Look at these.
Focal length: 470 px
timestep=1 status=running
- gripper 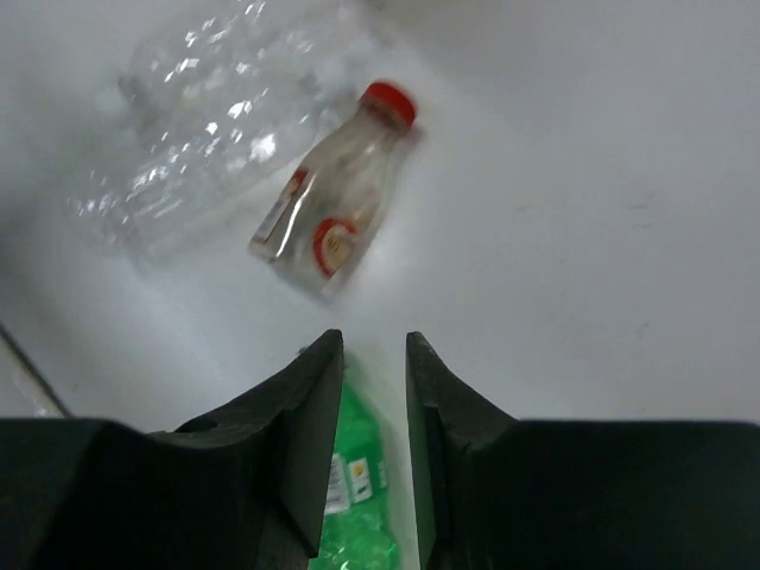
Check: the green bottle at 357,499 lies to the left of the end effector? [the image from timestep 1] yes
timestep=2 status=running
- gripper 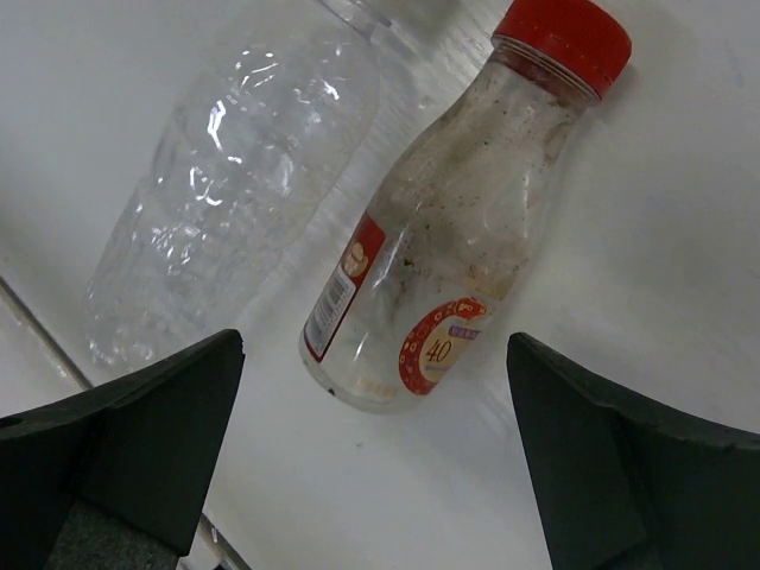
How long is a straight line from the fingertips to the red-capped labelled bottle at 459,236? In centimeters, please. 4.4 centimeters
